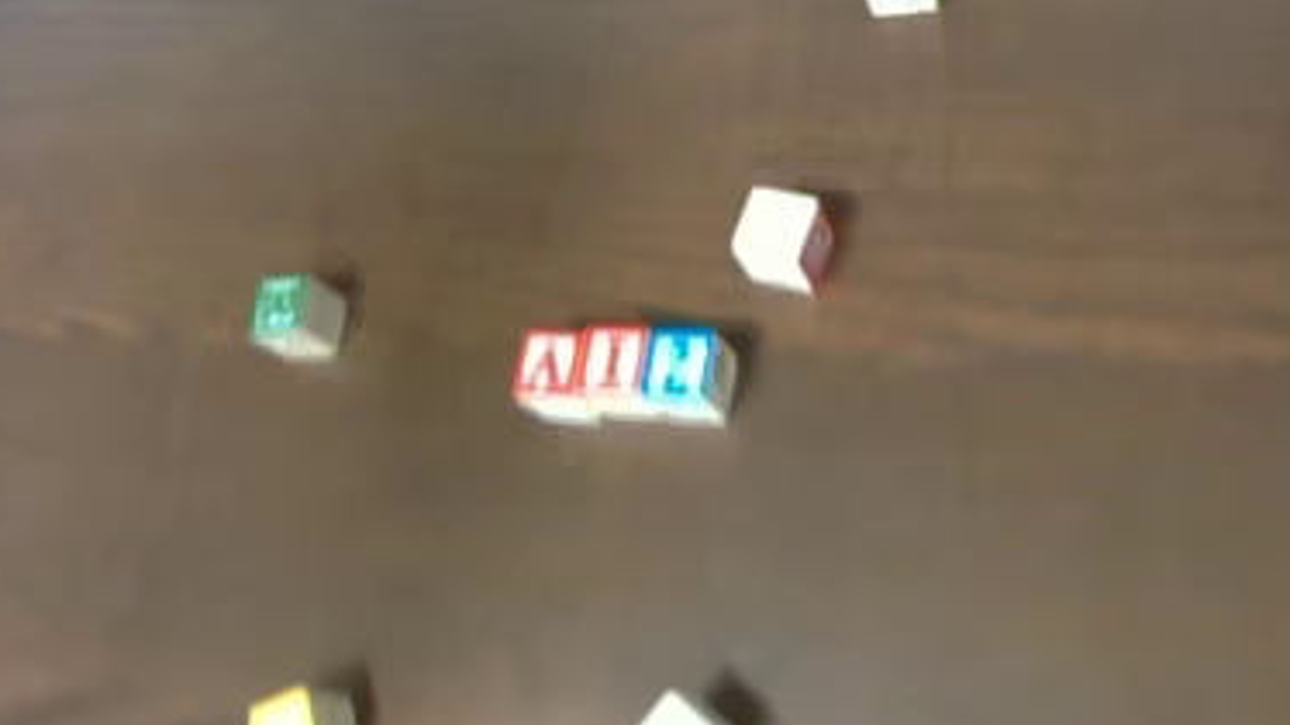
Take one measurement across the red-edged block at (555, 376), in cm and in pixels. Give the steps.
True size ~ 3.7 cm
Edge pixels: (555, 333), (555, 419)
Size in pixels = 419 - 333 = 86 px
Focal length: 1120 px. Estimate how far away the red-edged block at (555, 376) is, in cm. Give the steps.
Distance = focal length * true size / size in pixels = 1120 * 3.7 / 86 = 48.2 cm
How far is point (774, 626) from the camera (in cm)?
45.2
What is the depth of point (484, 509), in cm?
50.6
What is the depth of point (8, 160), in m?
0.675
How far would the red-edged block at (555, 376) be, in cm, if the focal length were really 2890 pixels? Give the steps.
Distance = focal length * true size / size in pixels = 2890 * 3.7 / 86 = 124.3 cm
